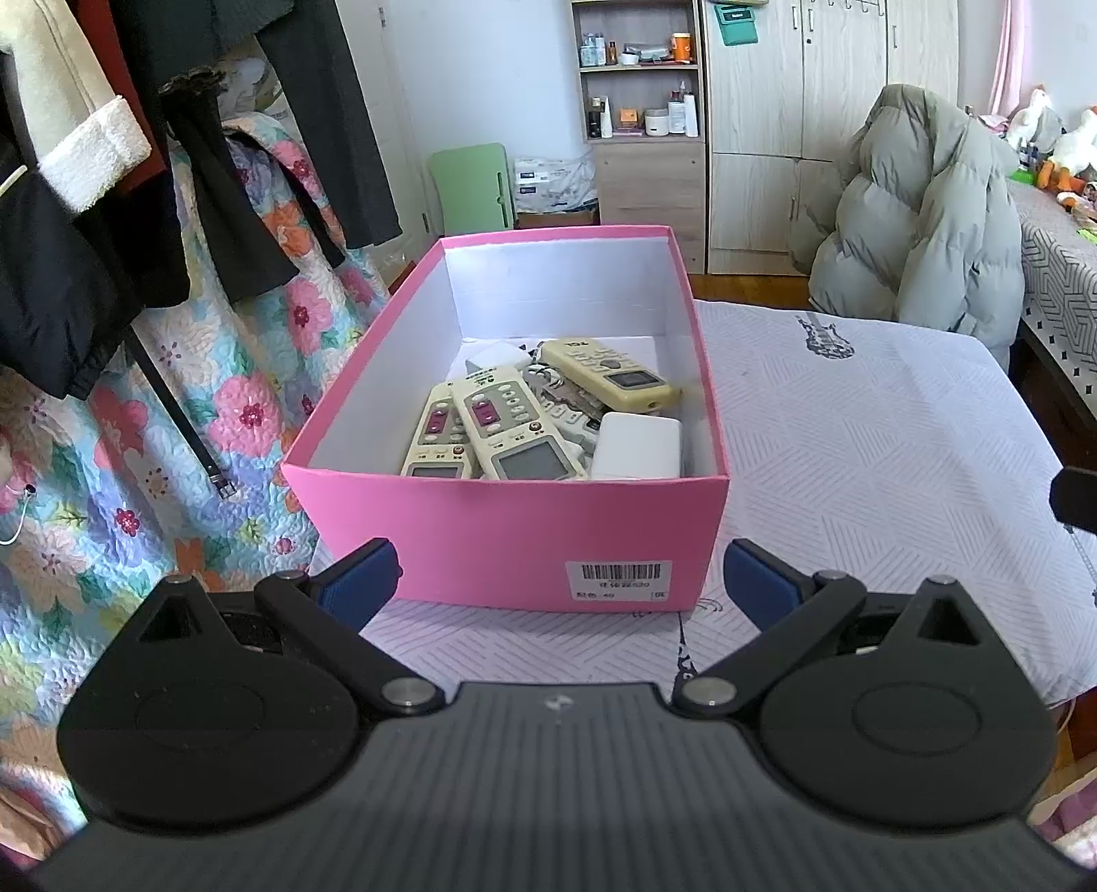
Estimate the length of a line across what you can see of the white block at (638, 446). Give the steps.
Physical span ≈ 5.2 cm
Opposite edges: (596, 446), (681, 446)
Span in the image = 681 - 596 = 85 px
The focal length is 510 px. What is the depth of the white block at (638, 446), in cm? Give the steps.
Distance = focal length · physical span / span in the image = 510 · 5.2 / 85 = 31.2 cm
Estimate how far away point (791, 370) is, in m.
0.422
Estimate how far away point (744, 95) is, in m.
1.570
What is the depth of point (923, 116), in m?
0.678
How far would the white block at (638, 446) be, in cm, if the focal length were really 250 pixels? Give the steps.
Distance = focal length · physical span / span in the image = 250 · 5.2 / 85 = 15.3 cm
